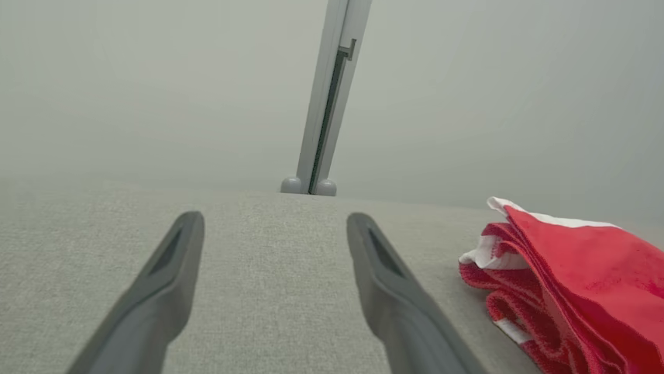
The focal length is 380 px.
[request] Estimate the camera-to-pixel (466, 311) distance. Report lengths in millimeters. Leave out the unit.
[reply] 301
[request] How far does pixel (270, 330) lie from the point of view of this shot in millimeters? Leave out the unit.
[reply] 243
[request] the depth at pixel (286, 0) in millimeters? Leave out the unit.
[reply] 604
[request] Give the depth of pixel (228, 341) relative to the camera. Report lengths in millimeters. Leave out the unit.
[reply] 228
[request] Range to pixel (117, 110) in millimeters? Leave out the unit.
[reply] 633
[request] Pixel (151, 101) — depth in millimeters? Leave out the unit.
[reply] 637
